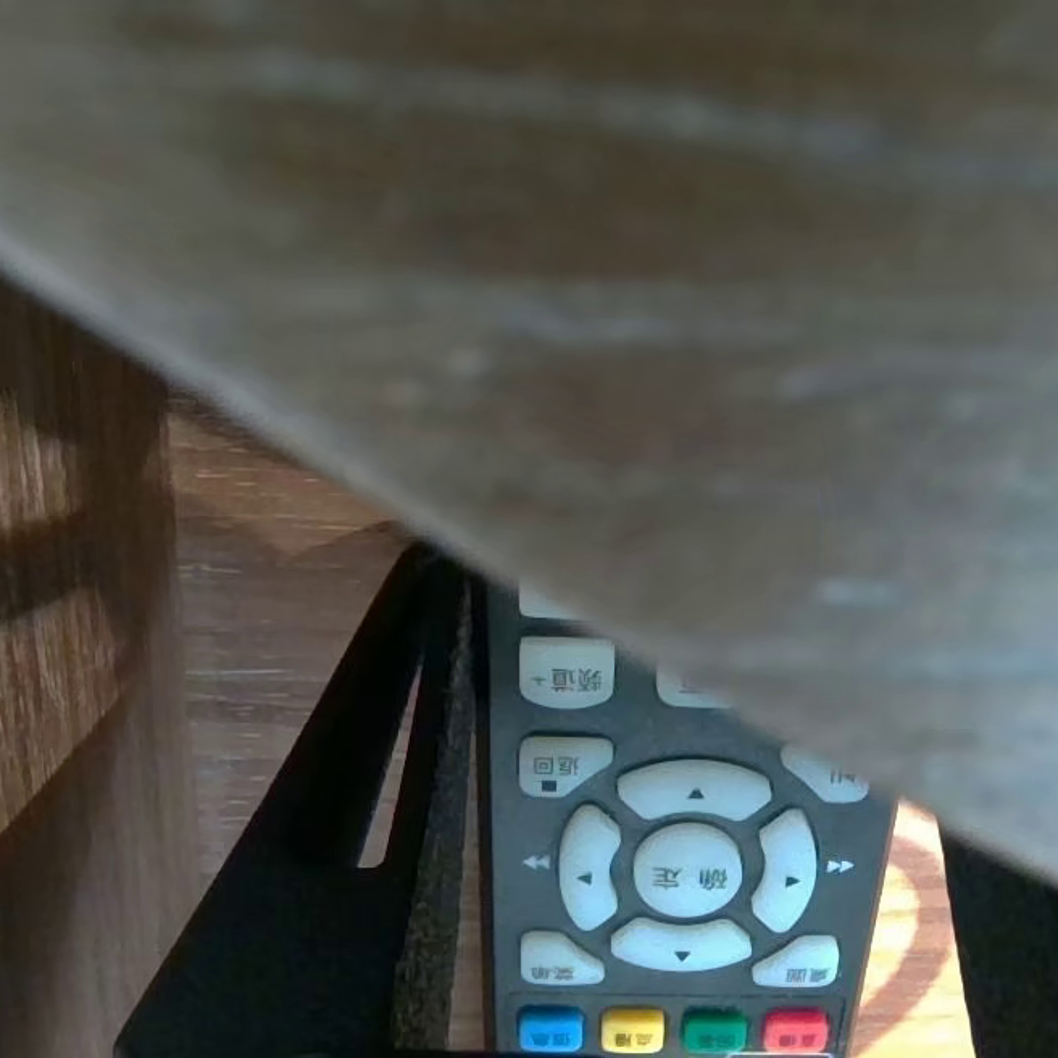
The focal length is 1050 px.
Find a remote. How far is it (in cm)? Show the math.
Pixel: (683, 903)
Opposite edges: (484, 870), (883, 870)
Size in the image = 883 - 484 = 399 px
Actual size ~ 4.9 cm
Depth = focal length * actual size / size in the image = 1050 * 4.9 / 399 = 12.9 cm
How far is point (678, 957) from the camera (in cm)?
13.1
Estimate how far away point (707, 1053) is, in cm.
13.8
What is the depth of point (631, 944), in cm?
12.9
